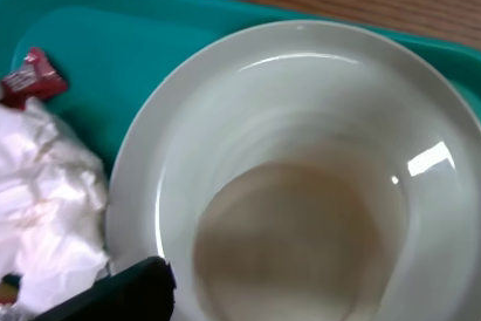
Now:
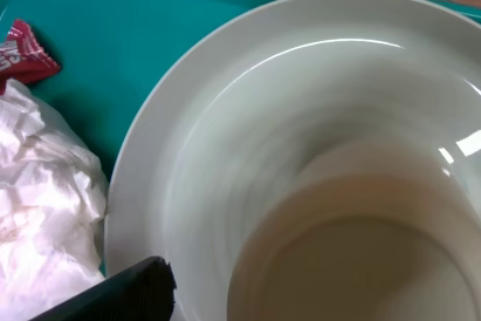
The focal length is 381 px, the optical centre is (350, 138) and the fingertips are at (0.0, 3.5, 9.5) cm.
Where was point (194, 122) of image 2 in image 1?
[179, 129]
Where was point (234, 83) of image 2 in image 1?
[211, 97]
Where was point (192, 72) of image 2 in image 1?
[175, 88]
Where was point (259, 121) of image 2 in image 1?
[233, 127]
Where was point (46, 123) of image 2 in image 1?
[58, 133]
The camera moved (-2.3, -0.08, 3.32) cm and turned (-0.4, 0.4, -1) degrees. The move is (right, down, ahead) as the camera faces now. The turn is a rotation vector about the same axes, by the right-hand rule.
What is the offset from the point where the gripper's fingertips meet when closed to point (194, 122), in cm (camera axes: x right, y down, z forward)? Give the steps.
In image 1: (179, 129)
Lens distortion: small
Corrected for the turn = (179, 129) rotated by (0.4, -0.4, 1) degrees = (176, 123)
Parallax in x = 176 - 194 = -18 px
Pixels from centre = 176 - 350 = -174 px
Depth = (focal length × move right - pixels from centre × move ahead) / parallax = (381 × (-2.3) - (-174) × 3.32) / (-18) = (-876.3 - (-577.68)) / (-18) = -298.62 / (-18) = 16.6 cm
Right of the camera = (x - centre x) × depth / focal length = (194 - 350) × 16.6 / 381 = -6.8 cm
Down from the camera = (y - centre y) × depth / focal length = (122 - 138) × 16.6 / 381 = -0.7 cm
From the fingertips = (right, down, depth) - fingertips = (-6.8, -0.7, 16.6) - (0.0, 3.5, 9.5) = (-6.8, -4.2, 7.1) cm
Between the fingers? no
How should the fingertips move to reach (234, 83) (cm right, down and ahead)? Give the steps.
In image 1: (211, 97)
Lens distortion: small
Corrected for the turn = (211, 97) rotated by (0.4, -0.4, 1) degrees = (209, 92)
Parallax in x = 209 - 234 = -25 px
Pixels from centre = 209 - 350 = -141 px
Depth = (focal length × move right - pixels from centre × move ahead) / parallax = (381 × (-2.3) - (-141) × 3.32) / (-25) = (-876.3 - (-468.12)) / (-25) = -408.18 / (-25) = 16.3 cm
Right of the camera = (x - centre x) × depth / focal length = (234 - 350) × 16.3 / 381 = -5.0 cm
Down from the camera = (y - centre y) × depth / focal length = (83 - 138) × 16.3 / 381 = -2.4 cm
From the fingertips = (right, down, depth) - fingertips = (-5.0, -2.4, 16.3) - (0.0, 3.5, 9.5) = (-5.0, -5.9, 6.8) cm
Between the fingers? no
